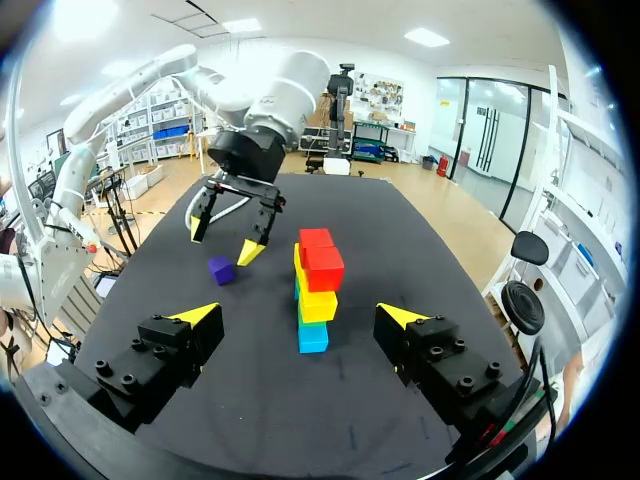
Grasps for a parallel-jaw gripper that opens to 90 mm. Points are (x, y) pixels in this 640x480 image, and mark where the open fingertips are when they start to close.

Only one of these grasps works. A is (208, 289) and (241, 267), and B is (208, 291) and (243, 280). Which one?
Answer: A

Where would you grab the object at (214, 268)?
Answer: [[205, 277], [238, 268]]

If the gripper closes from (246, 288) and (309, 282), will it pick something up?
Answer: No

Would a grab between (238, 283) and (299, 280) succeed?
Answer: No

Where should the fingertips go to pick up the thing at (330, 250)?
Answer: [[288, 274], [345, 270]]

